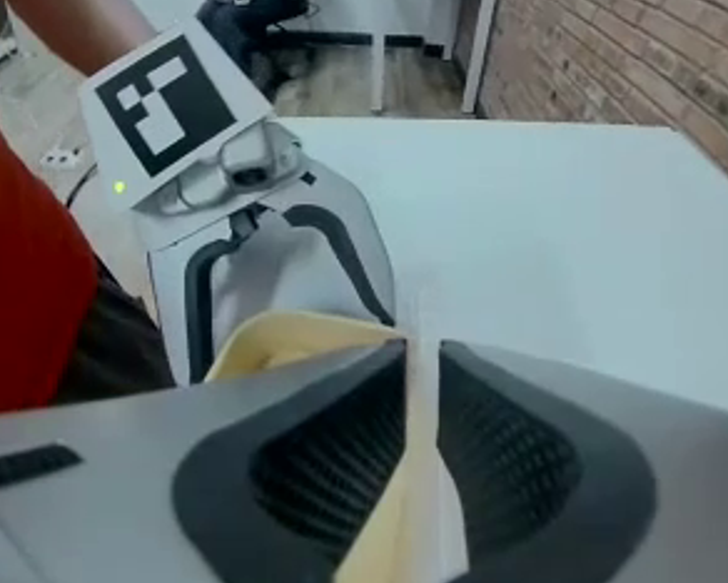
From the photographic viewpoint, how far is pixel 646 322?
27.3cm

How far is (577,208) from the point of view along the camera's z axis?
0.346 m

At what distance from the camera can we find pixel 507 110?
1.416 m

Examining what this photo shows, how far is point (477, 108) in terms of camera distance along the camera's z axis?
1786 millimetres

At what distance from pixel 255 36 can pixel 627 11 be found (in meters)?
1.691

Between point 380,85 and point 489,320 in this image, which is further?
point 380,85

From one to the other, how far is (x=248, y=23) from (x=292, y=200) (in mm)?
1811

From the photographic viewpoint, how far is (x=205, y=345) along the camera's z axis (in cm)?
24.0

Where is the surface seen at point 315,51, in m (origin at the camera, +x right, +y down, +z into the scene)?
(-0.381, -1.580, 2.195)

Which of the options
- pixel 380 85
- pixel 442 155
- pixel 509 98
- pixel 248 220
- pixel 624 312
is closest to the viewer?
pixel 248 220

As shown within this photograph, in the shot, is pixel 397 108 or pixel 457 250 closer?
pixel 457 250

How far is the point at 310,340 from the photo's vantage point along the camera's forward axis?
0.850ft

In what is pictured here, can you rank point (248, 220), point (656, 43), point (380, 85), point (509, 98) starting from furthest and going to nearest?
1. point (380, 85)
2. point (509, 98)
3. point (656, 43)
4. point (248, 220)

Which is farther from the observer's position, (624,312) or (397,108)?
(397,108)

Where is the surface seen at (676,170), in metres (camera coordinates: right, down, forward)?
(0.409, -0.131, 0.377)

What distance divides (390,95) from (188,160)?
79.13 inches

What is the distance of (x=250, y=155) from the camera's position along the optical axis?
0.578 ft

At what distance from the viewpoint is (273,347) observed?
0.868 feet

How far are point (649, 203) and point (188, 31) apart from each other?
0.459 m

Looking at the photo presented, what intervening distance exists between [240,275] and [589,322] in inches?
11.23

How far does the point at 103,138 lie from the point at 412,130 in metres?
0.341

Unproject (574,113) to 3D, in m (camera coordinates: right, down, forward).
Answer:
(0.619, -0.492, 0.905)

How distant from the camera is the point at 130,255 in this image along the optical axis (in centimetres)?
128.3
